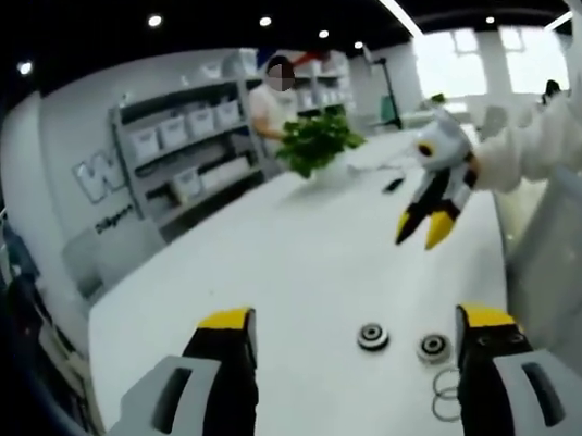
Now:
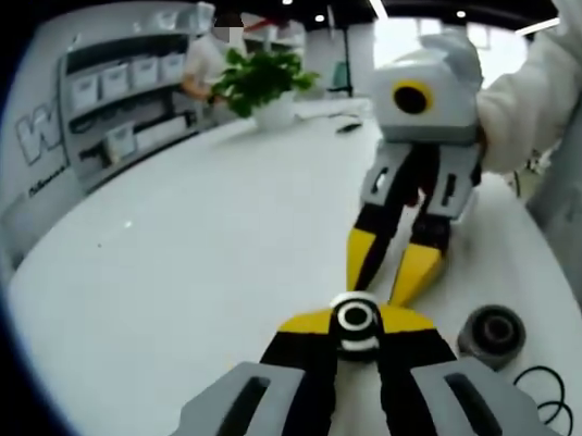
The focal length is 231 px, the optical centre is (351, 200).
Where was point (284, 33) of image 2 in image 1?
[327, 65]
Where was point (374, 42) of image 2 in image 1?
[416, 60]
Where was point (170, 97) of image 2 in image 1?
[229, 139]
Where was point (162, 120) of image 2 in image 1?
[224, 160]
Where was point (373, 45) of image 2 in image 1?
[415, 63]
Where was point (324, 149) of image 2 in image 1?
[372, 212]
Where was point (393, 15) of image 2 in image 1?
[427, 31]
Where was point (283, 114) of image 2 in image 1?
[338, 171]
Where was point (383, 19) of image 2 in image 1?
[419, 36]
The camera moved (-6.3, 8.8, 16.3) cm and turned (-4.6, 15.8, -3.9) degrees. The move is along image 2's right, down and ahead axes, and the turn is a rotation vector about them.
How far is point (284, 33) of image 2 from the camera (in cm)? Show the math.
Match in image 1: (327, 65)
Lens distortion: too large to triangulate
Estimated depth ≈ 315.2 cm
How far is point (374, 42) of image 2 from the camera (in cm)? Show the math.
Match in image 1: (416, 60)
Lens distortion: too large to triangulate
Estimated depth ≈ 419.7 cm
